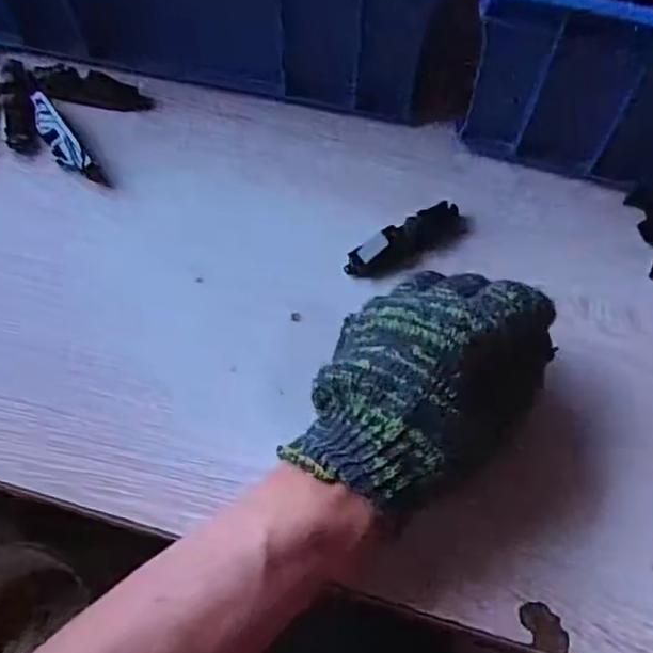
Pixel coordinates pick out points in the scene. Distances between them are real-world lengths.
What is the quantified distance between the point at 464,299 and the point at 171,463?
7.18 inches

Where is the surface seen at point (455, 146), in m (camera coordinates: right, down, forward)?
(0.088, -0.123, 0.460)

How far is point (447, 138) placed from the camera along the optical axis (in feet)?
1.521

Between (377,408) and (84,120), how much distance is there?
295 millimetres

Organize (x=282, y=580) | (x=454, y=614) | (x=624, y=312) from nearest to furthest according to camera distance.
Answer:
(x=282, y=580) → (x=454, y=614) → (x=624, y=312)

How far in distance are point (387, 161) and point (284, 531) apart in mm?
266

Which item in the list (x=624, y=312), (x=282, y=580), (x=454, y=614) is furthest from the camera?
(x=624, y=312)

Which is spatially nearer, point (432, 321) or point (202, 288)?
point (432, 321)

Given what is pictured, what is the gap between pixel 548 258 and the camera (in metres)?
0.424

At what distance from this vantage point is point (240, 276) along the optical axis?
416 millimetres

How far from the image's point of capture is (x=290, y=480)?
0.310 m

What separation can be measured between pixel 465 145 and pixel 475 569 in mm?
274

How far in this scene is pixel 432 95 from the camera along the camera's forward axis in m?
0.441

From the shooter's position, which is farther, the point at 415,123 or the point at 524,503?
the point at 415,123

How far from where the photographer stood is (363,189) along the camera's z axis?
0.449 meters

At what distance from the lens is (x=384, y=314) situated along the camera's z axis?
1.077 ft

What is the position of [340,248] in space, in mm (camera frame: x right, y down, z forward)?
(9, -50, 426)

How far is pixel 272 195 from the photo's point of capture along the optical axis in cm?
44.3

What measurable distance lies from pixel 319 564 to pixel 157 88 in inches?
13.59

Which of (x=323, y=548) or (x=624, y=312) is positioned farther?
(x=624, y=312)

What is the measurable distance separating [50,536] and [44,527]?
2.0 centimetres

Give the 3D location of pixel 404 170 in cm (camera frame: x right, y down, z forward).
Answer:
(5.3, -10.6, 45.5)

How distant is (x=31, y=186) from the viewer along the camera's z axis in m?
0.451
